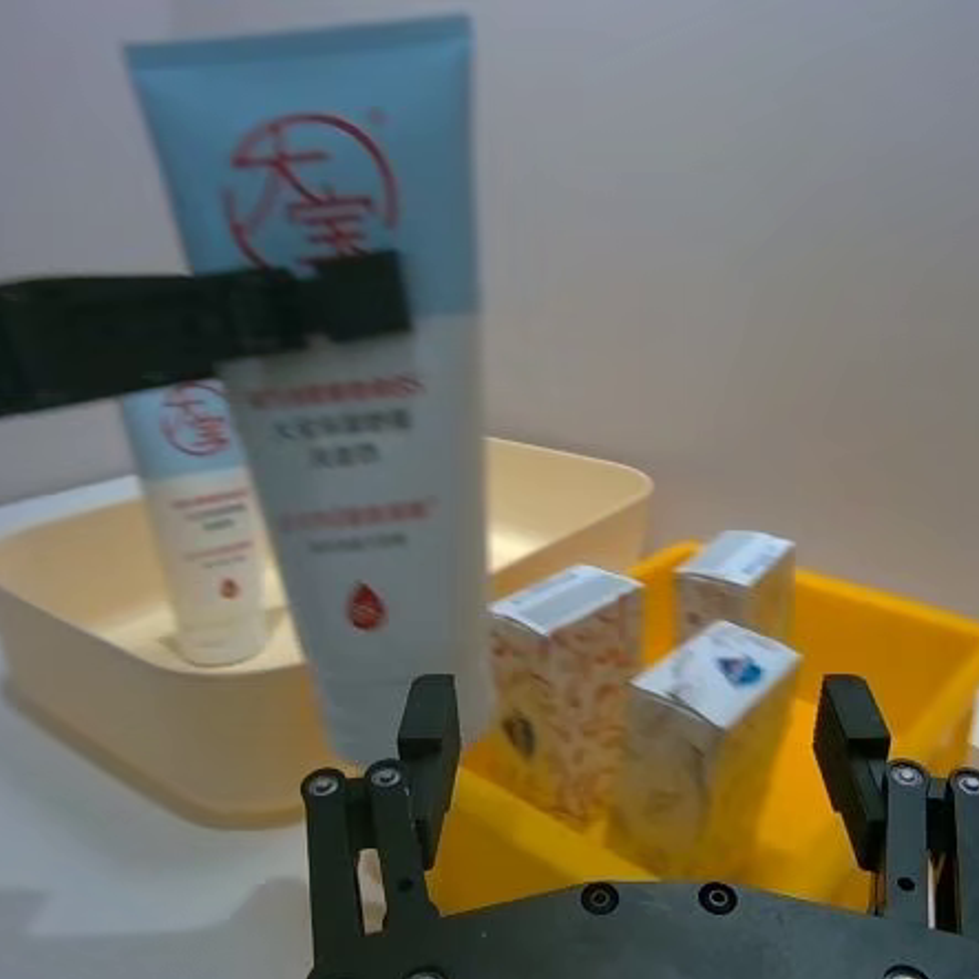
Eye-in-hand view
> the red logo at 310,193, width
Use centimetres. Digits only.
3.7
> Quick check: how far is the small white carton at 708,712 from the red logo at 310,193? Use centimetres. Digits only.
18.3
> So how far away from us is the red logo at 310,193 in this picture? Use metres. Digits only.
0.190
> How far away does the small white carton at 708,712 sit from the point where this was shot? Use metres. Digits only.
0.271
